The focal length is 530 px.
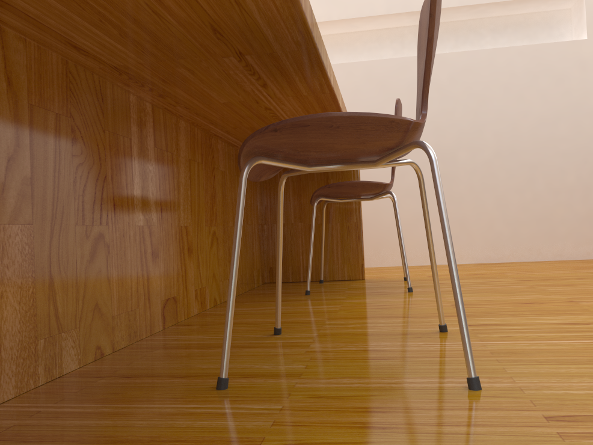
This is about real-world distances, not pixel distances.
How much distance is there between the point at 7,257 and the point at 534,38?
10.6ft

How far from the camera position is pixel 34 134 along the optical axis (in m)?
0.87

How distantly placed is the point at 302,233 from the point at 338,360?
149 cm

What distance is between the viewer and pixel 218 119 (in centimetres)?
152

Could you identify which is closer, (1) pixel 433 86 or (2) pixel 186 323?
(2) pixel 186 323

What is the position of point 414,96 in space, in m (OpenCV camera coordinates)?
(0.68, -0.73, 3.07)

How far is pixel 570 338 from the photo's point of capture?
1.01m

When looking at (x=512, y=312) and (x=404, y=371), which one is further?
(x=512, y=312)

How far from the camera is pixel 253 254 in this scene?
2.24 m

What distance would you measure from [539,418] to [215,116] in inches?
44.9

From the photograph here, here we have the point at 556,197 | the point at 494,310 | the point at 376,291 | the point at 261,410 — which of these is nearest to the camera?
the point at 261,410

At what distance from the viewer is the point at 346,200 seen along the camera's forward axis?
2.06 meters

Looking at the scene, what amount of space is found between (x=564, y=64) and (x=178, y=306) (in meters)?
2.59

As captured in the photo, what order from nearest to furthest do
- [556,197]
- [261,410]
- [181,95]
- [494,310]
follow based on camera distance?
[261,410] → [181,95] → [494,310] → [556,197]

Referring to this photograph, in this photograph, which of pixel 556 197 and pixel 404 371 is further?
pixel 556 197

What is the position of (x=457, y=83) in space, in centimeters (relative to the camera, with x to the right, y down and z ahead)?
(92, -79, 303)

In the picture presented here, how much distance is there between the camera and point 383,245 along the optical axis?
309cm

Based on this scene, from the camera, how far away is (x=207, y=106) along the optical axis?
137cm

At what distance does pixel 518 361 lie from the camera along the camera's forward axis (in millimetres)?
861

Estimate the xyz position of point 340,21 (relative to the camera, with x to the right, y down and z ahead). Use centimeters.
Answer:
(26, -120, 317)

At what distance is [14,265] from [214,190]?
0.99m

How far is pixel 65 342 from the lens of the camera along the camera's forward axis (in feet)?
3.03

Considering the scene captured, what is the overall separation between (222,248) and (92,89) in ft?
2.83
